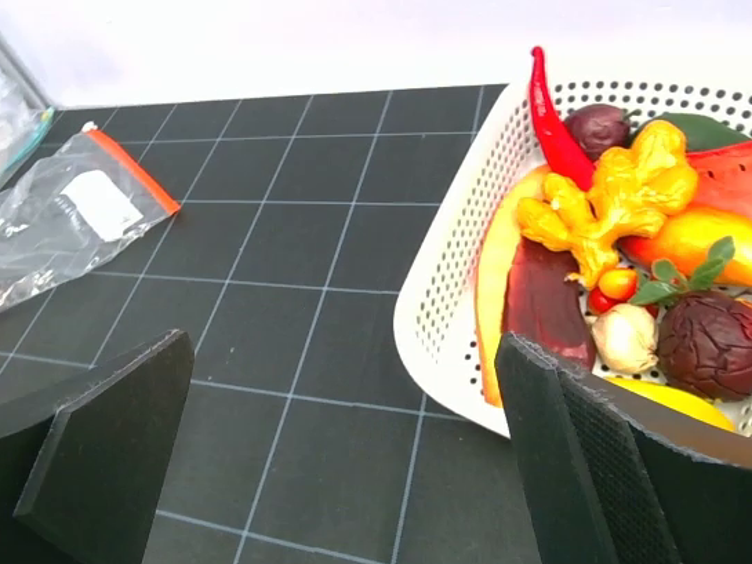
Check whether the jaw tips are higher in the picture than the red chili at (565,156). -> no
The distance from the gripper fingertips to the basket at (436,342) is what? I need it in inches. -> 10.5 inches
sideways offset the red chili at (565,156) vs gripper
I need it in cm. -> 17.7 centimetres to the right
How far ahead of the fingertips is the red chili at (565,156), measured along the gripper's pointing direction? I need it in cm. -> 28.5 centimetres
